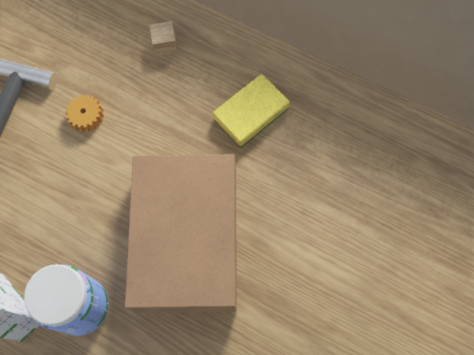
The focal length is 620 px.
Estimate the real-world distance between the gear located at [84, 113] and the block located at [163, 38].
It comes to 16.3 cm.
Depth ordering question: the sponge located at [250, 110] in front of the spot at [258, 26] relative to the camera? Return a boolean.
True
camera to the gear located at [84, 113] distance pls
Estimated at 91.4 cm.
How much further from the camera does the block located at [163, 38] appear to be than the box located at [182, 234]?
My estimate is 12.4 cm.
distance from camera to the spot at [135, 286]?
Looks like 78.9 cm.
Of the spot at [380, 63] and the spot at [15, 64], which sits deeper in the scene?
the spot at [380, 63]
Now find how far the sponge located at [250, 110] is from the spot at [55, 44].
Around 33.6 cm, point to point.
